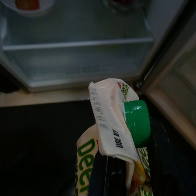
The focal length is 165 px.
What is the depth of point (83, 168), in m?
0.118
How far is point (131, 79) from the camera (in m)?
0.723
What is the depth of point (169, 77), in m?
0.531
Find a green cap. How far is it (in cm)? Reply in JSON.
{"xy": [136, 123], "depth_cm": 8.5}
